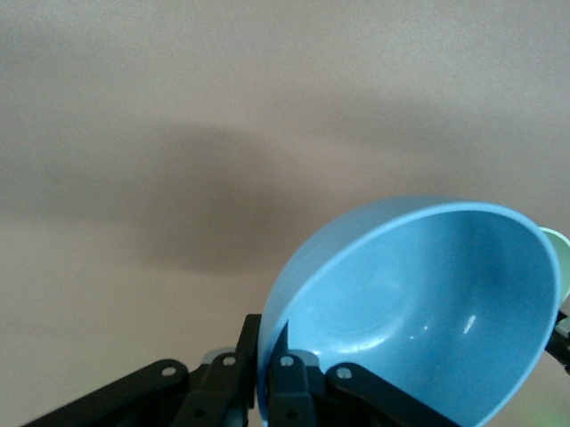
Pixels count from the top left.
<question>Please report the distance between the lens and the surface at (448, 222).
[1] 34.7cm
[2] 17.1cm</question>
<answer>[2]</answer>
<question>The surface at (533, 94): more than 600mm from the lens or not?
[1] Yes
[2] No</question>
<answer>[2]</answer>
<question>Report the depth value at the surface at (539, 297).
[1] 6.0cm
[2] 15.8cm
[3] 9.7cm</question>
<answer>[2]</answer>
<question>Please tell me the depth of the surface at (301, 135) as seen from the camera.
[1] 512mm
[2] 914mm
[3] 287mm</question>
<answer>[3]</answer>
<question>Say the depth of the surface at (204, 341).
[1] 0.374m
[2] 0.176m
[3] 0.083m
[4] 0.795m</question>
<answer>[1]</answer>
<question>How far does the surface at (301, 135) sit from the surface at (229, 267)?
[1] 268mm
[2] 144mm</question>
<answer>[2]</answer>
